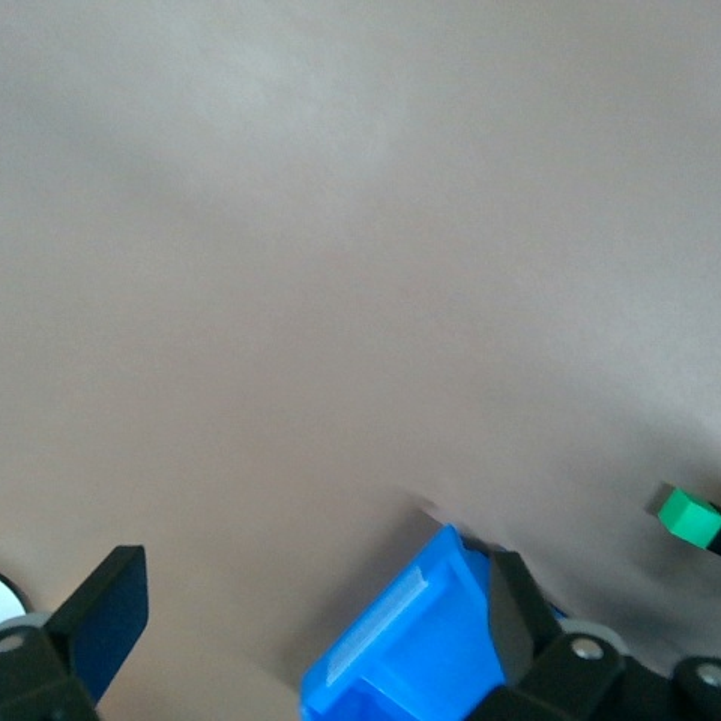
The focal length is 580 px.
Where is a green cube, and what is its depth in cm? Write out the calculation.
Pixel: (688, 517)
Edge pixels: (678, 537), (702, 501)
Apparent span = √((702 - 678)² + (537 - 501)²) = 43 px
Actual span ≈ 3.9 cm
Depth = focal length · actual span / apparent span = 580 · 3.9 / 43 = 52.6 cm
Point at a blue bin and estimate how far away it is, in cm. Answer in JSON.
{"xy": [415, 660], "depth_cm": 62.1}
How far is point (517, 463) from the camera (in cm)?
56.6
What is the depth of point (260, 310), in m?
0.58
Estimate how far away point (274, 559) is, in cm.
62.9
